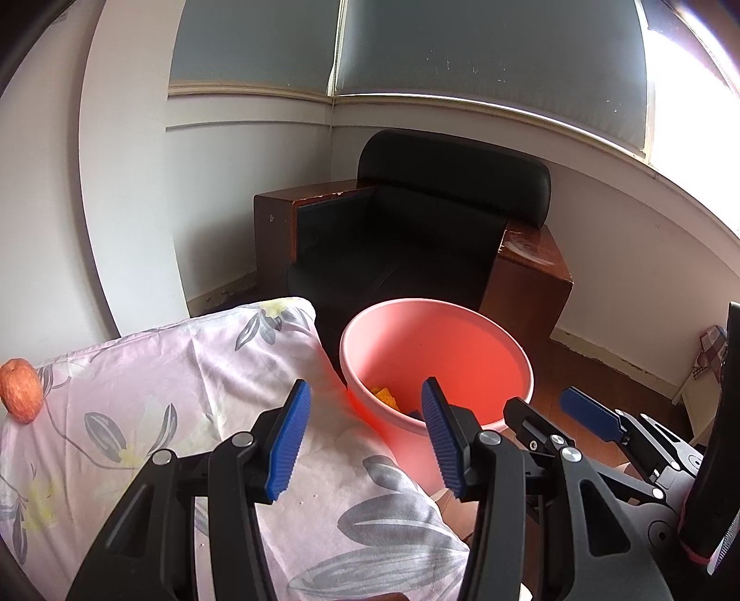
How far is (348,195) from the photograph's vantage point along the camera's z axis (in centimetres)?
94.9

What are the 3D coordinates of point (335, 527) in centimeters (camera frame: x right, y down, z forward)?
(-2.5, 16.4, 17.2)

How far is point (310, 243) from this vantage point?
869mm

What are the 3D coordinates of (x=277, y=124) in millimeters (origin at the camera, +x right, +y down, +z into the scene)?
(-419, -876, 1058)

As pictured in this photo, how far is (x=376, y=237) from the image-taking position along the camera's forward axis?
107.7 cm

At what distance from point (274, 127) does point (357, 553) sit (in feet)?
4.717

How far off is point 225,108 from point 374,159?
669 millimetres

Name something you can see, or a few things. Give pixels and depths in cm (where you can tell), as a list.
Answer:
- apple (20, 389)
- floral cloth (185, 392): 25.8 cm
- pink bin (463, 356): 40.0 cm
- black armchair (416, 240): 104.5 cm

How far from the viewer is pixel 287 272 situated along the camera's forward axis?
843mm

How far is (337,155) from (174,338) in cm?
146.8

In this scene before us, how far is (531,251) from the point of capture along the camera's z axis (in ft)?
1.930

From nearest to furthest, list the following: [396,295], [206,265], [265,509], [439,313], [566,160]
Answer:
[265,509] → [439,313] → [396,295] → [566,160] → [206,265]

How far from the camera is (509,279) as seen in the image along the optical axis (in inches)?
20.94

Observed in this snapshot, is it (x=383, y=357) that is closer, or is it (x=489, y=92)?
(x=383, y=357)

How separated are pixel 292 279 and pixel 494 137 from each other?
0.989 m

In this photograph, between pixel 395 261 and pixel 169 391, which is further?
pixel 395 261

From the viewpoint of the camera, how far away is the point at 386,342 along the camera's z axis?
1.324 ft

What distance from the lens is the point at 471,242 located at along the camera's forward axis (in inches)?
37.30
